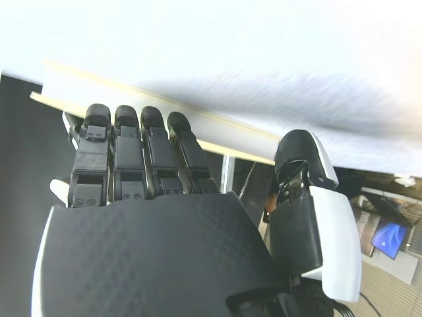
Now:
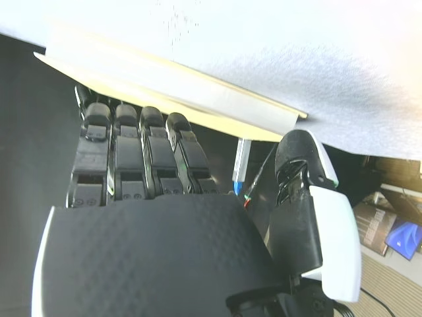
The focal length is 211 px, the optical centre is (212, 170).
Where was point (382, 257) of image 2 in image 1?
[369, 258]
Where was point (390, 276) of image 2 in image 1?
[378, 276]
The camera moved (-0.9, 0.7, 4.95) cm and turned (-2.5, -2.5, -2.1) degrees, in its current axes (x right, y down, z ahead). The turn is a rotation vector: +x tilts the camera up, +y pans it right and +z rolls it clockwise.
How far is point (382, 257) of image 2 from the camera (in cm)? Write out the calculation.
In image 1: (369, 258)
Lens distortion: too large to triangulate
Estimated depth ≈ 163.4 cm
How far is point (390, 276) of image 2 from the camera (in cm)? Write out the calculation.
In image 1: (378, 276)
Lens distortion: too large to triangulate
Estimated depth ≈ 156.5 cm
